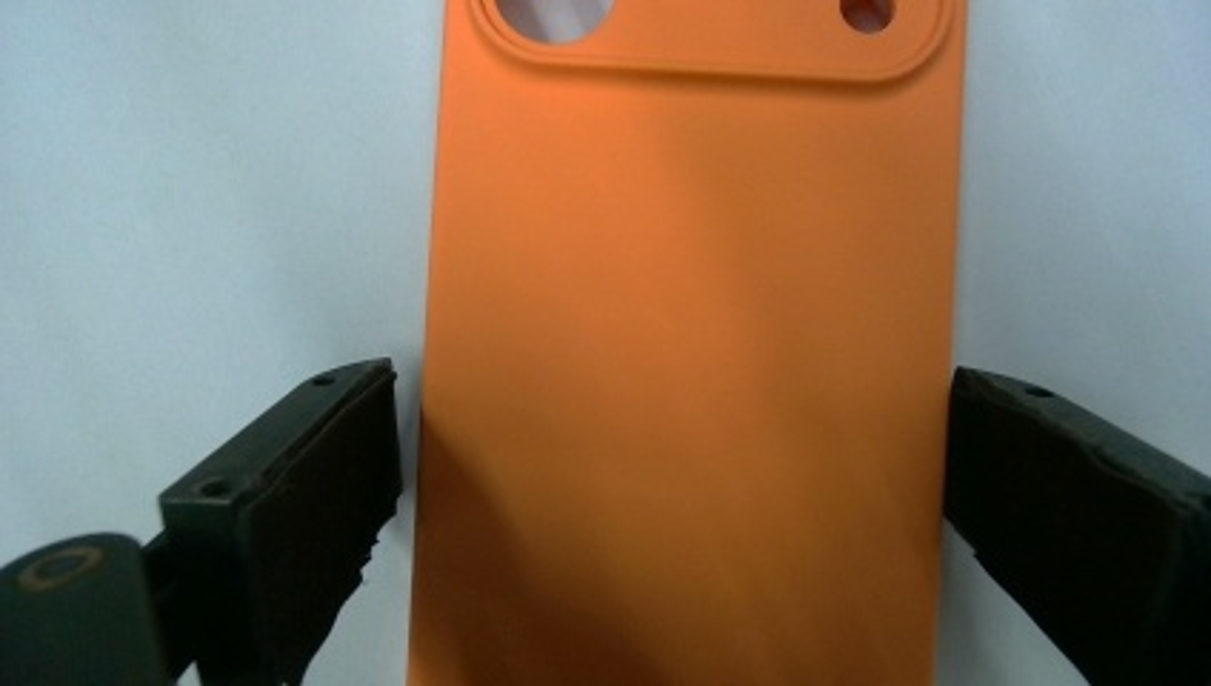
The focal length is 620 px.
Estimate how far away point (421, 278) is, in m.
0.100
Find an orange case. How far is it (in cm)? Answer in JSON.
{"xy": [686, 350], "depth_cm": 7.9}
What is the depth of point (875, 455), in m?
0.079
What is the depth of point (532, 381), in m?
0.079
